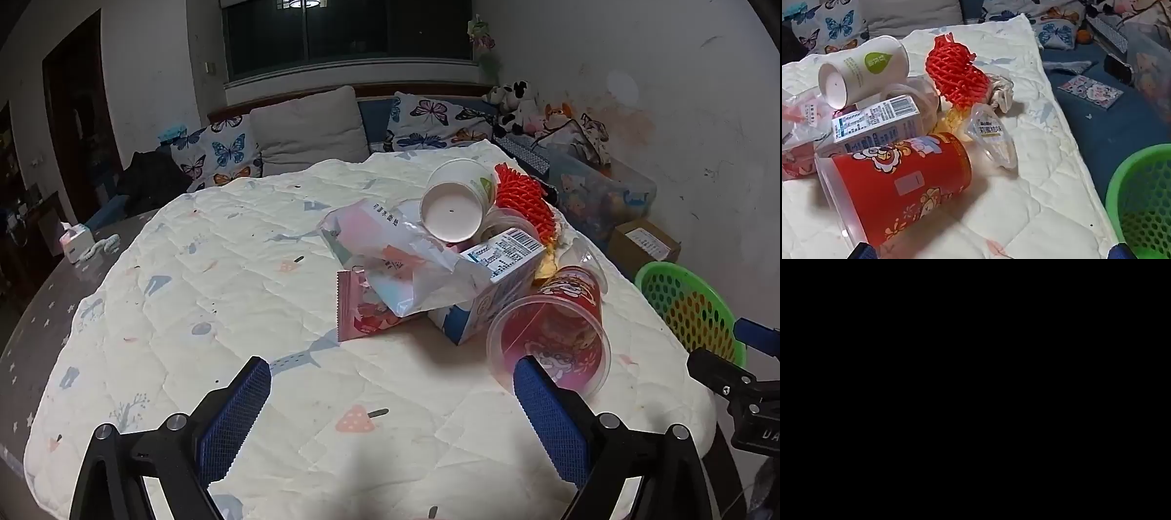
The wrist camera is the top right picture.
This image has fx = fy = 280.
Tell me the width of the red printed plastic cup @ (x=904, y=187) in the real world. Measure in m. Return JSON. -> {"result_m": 0.061}
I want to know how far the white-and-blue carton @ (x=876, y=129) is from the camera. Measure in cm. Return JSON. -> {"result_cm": 23.8}
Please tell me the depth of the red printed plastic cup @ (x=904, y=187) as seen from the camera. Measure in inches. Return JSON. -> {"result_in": 7.5}
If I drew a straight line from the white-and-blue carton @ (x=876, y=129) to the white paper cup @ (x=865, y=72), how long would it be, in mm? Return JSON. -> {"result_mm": 63}
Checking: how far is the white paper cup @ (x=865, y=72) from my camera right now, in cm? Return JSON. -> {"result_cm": 24.6}
